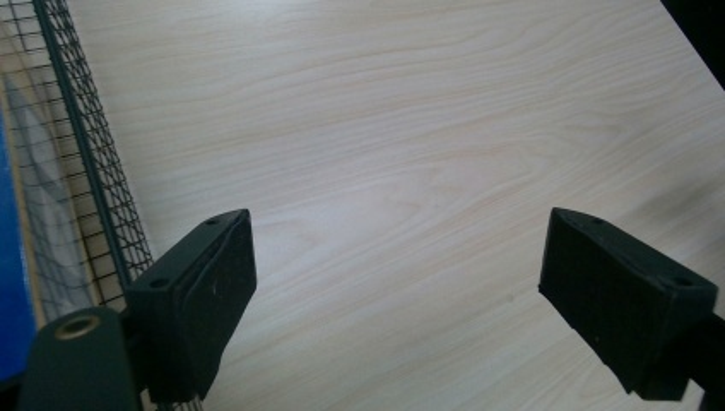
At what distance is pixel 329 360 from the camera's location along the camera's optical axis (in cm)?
22.1

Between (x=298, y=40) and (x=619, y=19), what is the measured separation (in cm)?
37.2

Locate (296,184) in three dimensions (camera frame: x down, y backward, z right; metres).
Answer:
(-0.014, -0.250, -0.043)

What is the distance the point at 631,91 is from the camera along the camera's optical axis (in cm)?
37.9

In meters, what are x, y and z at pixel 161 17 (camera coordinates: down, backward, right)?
(-0.134, -0.264, -0.143)

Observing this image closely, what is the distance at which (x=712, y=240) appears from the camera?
340 mm

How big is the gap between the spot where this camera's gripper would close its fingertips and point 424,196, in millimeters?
166

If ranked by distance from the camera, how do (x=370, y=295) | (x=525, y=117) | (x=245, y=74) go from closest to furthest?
(x=370, y=295) < (x=245, y=74) < (x=525, y=117)

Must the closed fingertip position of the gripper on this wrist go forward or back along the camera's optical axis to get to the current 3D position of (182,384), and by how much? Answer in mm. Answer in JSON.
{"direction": "back", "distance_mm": 46}

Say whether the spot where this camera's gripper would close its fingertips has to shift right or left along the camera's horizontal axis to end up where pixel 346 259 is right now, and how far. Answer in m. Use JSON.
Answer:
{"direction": "left", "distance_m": 0.020}

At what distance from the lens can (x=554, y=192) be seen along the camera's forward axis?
0.309 meters

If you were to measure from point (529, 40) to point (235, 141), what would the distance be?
29.9cm

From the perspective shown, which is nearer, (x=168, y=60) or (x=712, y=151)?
(x=168, y=60)

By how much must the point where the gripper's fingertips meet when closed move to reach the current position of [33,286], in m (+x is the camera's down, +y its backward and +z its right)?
(0.019, -0.003, -0.113)

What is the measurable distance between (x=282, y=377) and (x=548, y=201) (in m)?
0.241

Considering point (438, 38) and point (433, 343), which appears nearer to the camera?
point (433, 343)

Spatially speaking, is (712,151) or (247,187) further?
(712,151)

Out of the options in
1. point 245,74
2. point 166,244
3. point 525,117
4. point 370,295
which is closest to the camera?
point 166,244

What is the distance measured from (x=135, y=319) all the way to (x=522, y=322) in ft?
0.853

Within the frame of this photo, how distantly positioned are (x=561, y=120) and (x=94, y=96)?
368 mm

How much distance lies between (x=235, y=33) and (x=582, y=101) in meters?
0.318

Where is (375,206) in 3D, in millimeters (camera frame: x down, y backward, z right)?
(1, -261, 10)

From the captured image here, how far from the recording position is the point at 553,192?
1.010ft

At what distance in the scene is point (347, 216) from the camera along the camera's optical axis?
0.253 metres

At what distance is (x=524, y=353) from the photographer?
255 mm

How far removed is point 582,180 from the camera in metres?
0.321

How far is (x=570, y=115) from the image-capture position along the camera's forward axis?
0.343 meters
